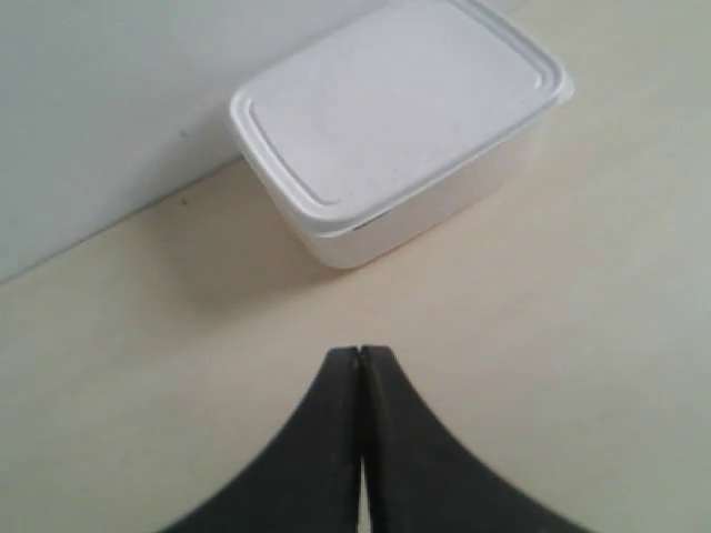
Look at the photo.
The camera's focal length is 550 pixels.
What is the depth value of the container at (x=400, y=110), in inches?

13.0

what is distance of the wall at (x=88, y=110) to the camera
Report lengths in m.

0.314

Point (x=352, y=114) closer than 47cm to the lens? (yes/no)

yes

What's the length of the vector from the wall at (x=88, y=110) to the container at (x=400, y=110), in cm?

18.0

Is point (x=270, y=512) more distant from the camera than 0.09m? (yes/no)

no

